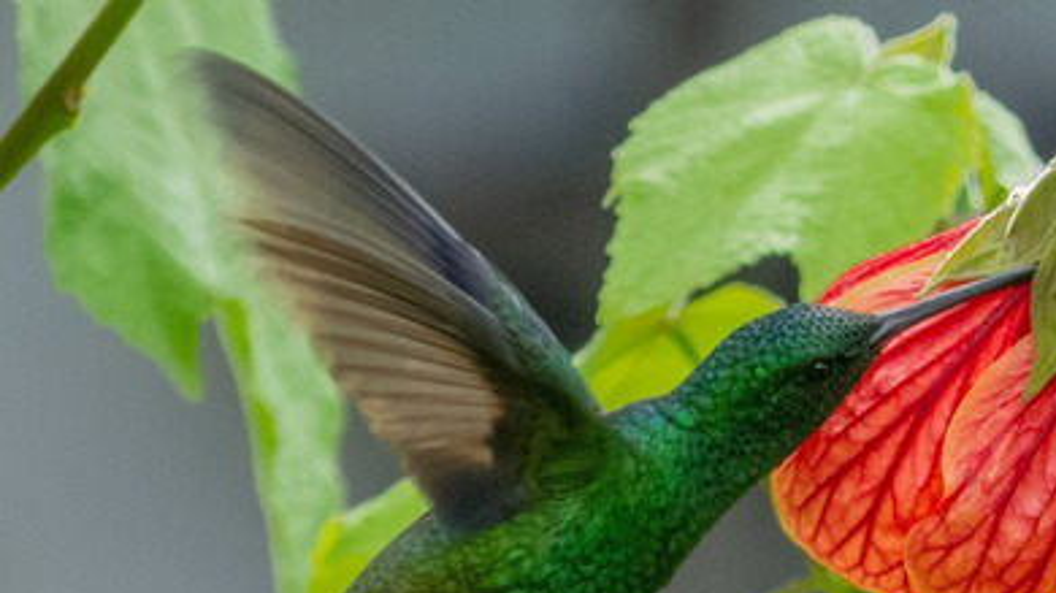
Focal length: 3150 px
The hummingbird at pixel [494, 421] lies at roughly 36 cm from the camera.
